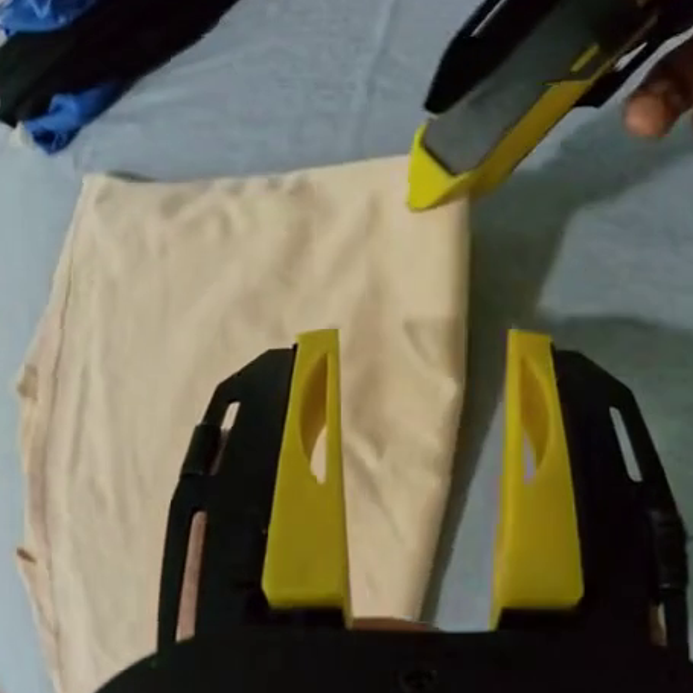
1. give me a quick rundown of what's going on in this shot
A beige garment is laid out mostly flat with a few wrinkles. Two black grippers with yellow tips are at work over it, and part of a hand shows at the right edge.
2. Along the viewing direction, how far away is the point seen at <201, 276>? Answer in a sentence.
Along the camera's viewing axis, the point seen at <201, 276> is 32.4 cm out.
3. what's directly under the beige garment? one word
Sheet
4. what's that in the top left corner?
It's a bunch of black and blue fabric, probably clothes.
